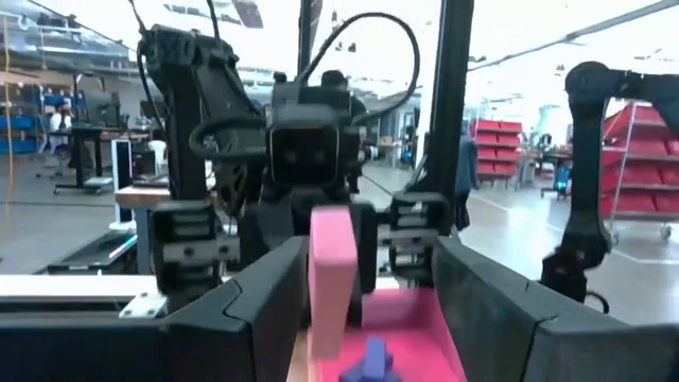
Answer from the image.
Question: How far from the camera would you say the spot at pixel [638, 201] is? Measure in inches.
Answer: It's roughly 155.1 in from the lens.

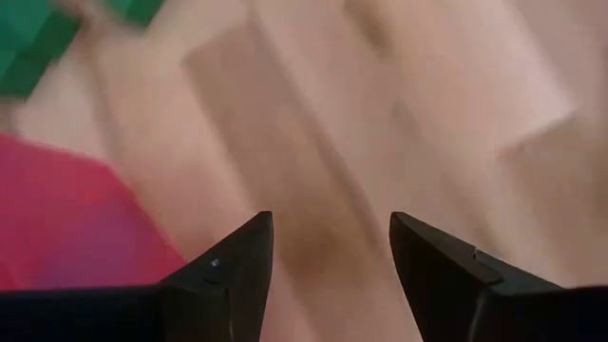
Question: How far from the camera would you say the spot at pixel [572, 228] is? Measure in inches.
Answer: It's roughly 4.6 in from the lens.

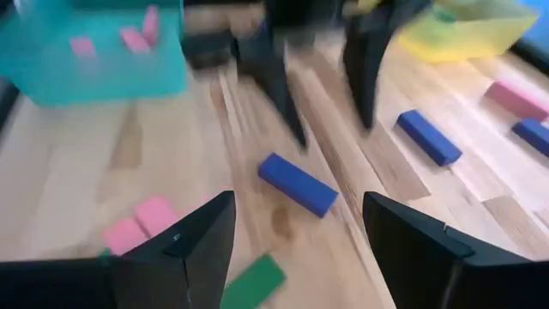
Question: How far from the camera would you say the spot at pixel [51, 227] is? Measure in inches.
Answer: It's roughly 8.8 in from the lens.

